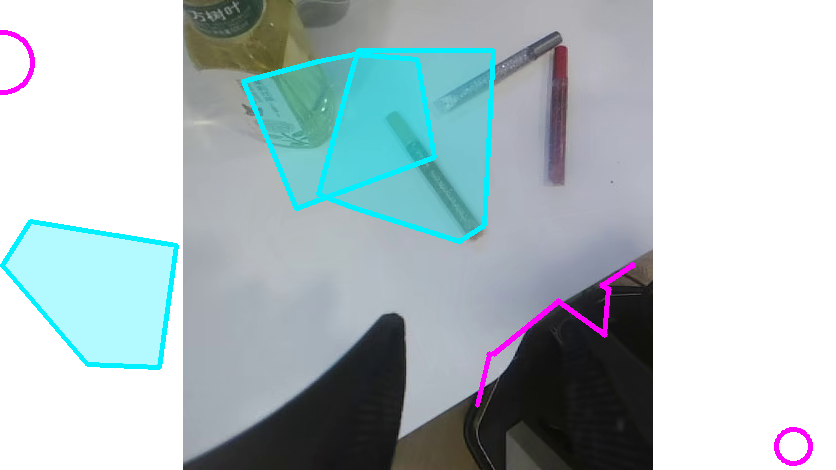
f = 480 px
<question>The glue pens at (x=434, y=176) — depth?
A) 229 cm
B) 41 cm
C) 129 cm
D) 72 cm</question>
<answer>B)</answer>
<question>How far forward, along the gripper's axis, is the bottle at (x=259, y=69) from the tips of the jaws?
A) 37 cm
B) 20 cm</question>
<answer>B)</answer>
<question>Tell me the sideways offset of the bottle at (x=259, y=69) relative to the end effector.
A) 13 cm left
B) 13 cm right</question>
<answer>A)</answer>
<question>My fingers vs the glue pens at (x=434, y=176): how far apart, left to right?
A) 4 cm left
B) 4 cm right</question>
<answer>A)</answer>
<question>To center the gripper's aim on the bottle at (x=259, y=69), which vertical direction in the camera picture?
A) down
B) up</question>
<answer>B)</answer>
